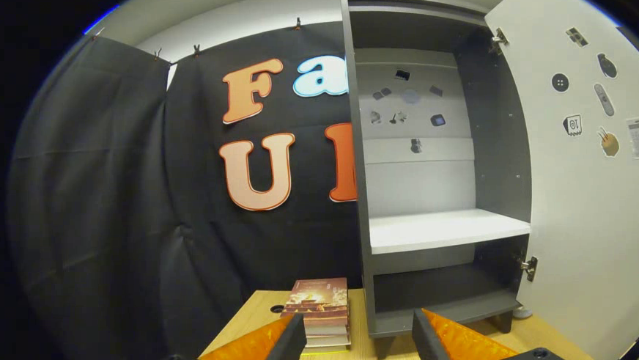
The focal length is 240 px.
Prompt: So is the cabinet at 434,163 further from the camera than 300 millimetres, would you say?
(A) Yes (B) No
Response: A

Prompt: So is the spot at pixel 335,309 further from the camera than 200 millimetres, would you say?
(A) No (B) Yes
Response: B

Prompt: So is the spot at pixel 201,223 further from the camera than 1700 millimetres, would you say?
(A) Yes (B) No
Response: B

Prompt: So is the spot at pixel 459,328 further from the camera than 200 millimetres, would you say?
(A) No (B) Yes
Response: A

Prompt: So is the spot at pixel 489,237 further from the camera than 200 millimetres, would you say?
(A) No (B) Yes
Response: B

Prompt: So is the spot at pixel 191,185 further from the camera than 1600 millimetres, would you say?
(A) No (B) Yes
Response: A

